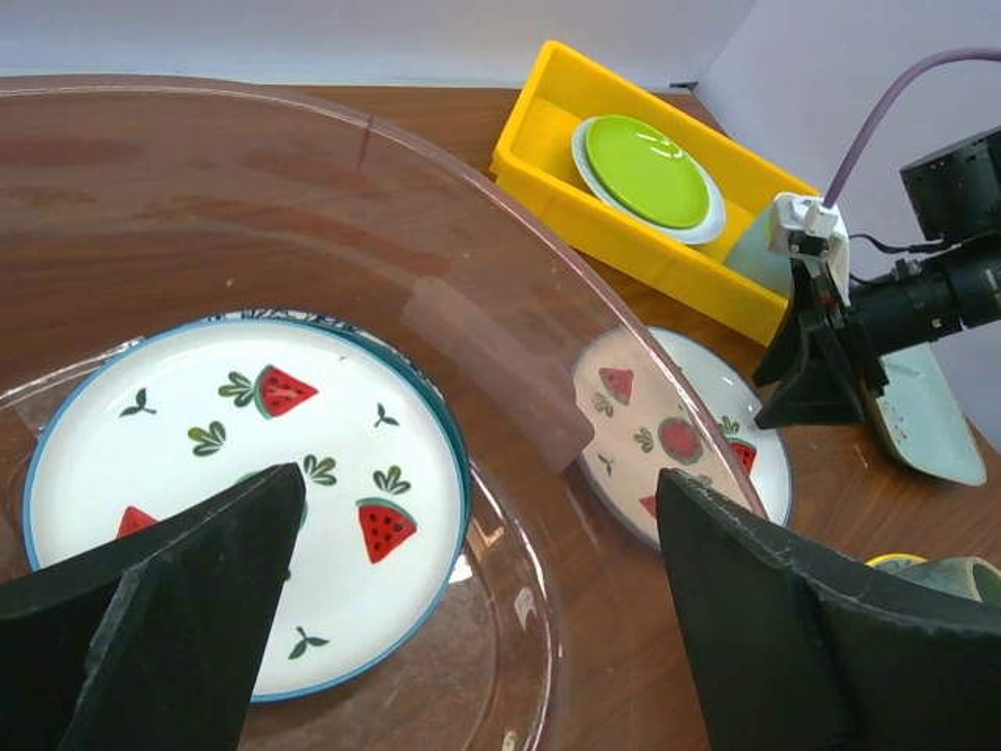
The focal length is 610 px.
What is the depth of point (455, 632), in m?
0.350
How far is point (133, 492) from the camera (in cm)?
28.6
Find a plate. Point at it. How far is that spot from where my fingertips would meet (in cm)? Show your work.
Where the fingertips would meet: pixel (476, 481), depth ~ 14.8 cm
Plate: pixel (213, 402), depth ~ 32.9 cm
Ahead = object depth - fingertip depth = 32.9 - 14.8 = 18.1 cm
Right of the fingertips ~ -15.3 cm
Down from the fingertips ~ -1.2 cm
Total distance = sqrt(ahead**2 + right**2 + down**2) = sqrt(18.1**2 + (-15.3)**2 + (-1.2)**2) = 23.7 cm
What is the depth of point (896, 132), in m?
0.748
